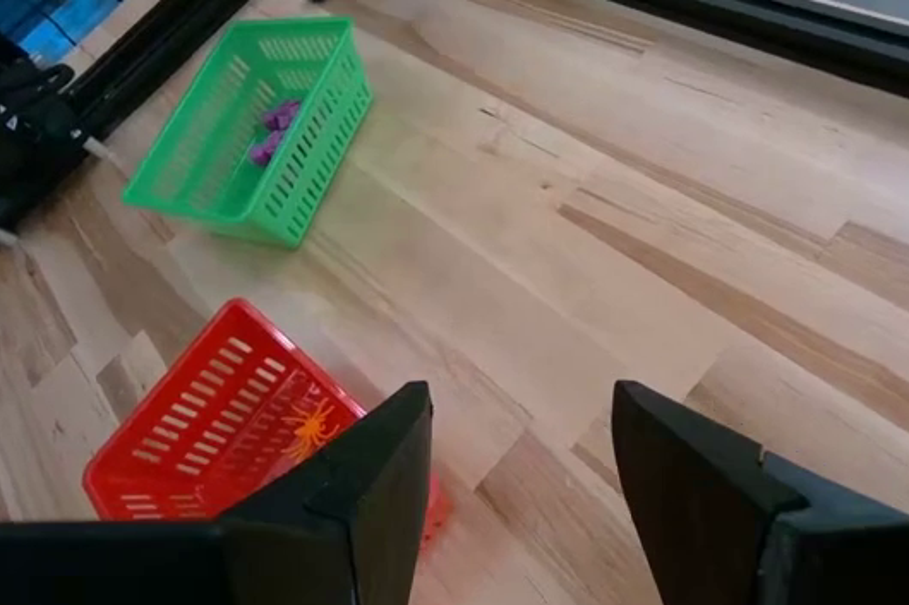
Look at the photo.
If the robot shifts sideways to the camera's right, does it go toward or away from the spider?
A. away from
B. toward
A
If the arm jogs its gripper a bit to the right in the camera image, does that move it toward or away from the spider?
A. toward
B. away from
B
